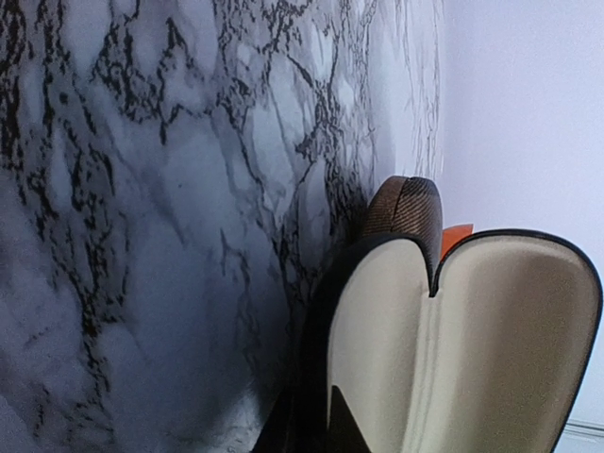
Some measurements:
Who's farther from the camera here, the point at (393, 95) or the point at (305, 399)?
point at (393, 95)
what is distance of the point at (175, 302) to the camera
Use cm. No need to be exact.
6
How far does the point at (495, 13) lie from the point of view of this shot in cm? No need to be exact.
28
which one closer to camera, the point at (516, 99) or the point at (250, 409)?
point at (250, 409)
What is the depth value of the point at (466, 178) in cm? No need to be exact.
43
